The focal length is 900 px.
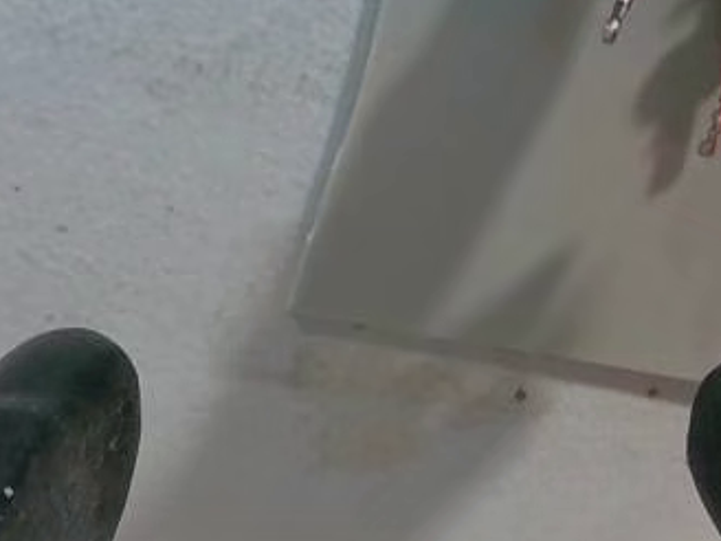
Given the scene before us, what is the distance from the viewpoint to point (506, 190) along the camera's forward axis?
0.274 m

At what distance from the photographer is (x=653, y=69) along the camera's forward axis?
0.267 m

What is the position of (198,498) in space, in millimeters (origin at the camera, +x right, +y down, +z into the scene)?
(-54, 76, 296)

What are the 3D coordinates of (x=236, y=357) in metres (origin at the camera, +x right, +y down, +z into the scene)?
(-0.038, 0.027, 0.277)

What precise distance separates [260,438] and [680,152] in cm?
16.2

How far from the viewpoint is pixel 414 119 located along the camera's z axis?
258mm

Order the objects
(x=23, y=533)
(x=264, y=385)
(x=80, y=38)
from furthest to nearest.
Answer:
1. (x=264, y=385)
2. (x=80, y=38)
3. (x=23, y=533)

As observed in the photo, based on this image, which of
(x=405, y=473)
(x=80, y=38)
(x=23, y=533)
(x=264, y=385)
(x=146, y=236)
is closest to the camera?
(x=23, y=533)

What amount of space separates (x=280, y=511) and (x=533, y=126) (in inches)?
6.04

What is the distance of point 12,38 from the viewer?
22.5cm

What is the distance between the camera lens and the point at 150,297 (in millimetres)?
262

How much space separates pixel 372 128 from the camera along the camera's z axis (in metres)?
0.257

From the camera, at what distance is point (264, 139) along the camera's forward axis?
25.1 cm

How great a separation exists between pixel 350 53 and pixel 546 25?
0.056 m

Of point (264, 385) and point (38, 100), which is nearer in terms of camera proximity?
point (38, 100)

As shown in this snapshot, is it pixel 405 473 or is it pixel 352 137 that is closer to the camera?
pixel 352 137

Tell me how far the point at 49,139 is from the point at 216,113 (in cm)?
4.4

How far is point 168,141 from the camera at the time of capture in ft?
0.804

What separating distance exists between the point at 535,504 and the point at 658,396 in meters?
0.061

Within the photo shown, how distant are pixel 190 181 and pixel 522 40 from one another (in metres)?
0.101

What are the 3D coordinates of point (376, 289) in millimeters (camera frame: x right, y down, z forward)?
(5, 6, 279)

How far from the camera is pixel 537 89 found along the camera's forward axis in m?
0.262

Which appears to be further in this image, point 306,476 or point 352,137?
point 306,476
